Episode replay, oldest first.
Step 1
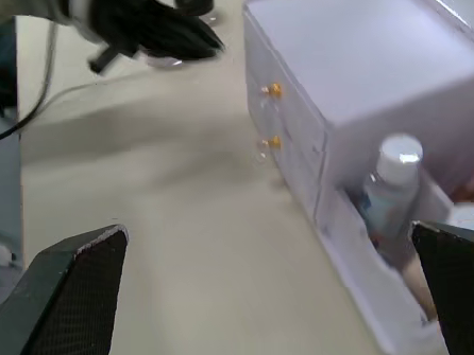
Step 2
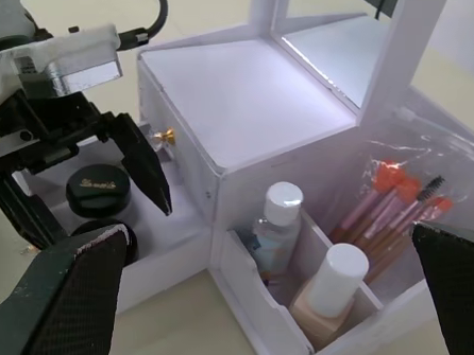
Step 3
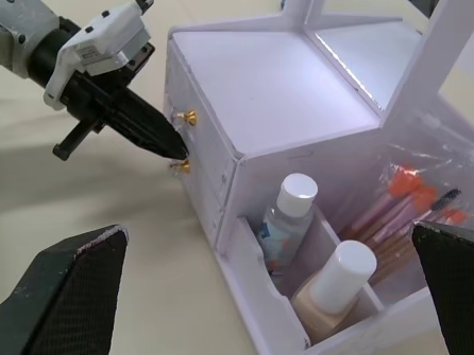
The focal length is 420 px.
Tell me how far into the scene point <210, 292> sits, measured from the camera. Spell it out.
thirty-three centimetres
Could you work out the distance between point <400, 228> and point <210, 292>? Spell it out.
sixteen centimetres
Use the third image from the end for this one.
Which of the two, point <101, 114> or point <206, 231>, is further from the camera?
point <101, 114>
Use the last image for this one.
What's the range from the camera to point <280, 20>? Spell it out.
thirty-nine centimetres
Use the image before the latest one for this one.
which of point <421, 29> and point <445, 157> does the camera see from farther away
point <445, 157>
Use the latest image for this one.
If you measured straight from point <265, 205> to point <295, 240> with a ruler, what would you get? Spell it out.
four centimetres
